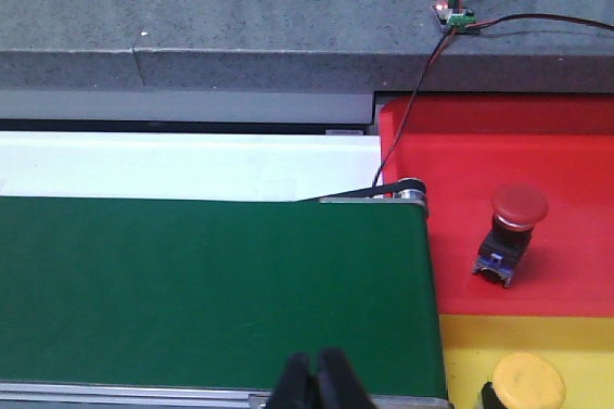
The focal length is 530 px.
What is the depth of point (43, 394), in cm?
30.7
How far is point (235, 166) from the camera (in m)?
0.523
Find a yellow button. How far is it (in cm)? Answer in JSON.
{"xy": [526, 382], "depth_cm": 29.1}
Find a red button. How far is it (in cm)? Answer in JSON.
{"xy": [520, 205], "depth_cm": 36.9}
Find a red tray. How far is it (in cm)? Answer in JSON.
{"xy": [587, 149], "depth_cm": 52.2}
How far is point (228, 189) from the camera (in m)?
0.502
